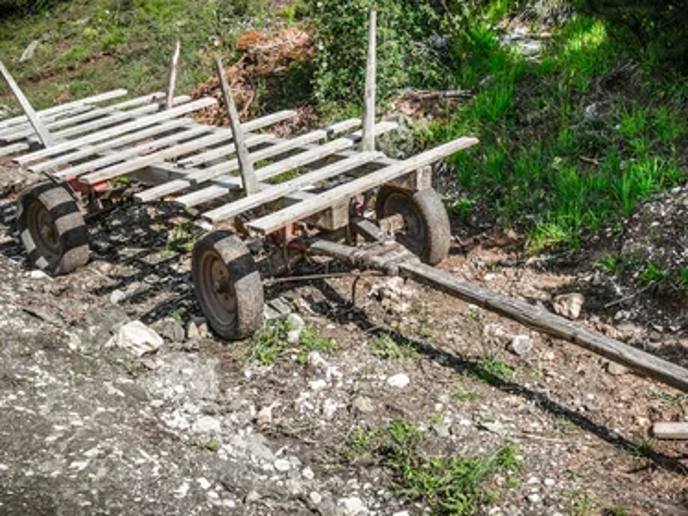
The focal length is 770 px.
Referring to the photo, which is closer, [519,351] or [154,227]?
[519,351]

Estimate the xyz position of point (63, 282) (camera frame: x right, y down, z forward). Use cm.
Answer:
(-218, 19, 611)

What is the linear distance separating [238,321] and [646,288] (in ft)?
8.84

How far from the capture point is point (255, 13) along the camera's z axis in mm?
9981

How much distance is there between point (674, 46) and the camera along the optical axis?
593 cm

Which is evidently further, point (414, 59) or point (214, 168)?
point (414, 59)

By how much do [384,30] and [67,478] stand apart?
16.8 feet

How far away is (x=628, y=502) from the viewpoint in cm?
359

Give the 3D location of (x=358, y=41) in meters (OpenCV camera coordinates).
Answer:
(0.15, -2.10, 7.42)

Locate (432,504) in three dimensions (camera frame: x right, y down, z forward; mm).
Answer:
(427, 1182, 3670)

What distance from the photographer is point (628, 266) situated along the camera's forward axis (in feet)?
17.1

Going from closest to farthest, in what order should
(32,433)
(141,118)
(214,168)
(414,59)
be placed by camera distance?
(32,433) → (214,168) → (141,118) → (414,59)

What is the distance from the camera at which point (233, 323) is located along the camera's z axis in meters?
5.03

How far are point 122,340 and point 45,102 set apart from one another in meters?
5.48

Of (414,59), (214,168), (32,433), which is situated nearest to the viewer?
(32,433)

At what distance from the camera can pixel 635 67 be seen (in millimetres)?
6226

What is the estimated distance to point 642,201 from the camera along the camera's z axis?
544 cm

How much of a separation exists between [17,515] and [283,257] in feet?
7.66

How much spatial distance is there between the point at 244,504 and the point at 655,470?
2041mm

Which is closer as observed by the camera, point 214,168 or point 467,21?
point 214,168

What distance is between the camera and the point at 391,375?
4.66 m

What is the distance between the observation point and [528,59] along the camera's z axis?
23.3 ft

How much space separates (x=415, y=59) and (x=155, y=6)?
16.6 feet
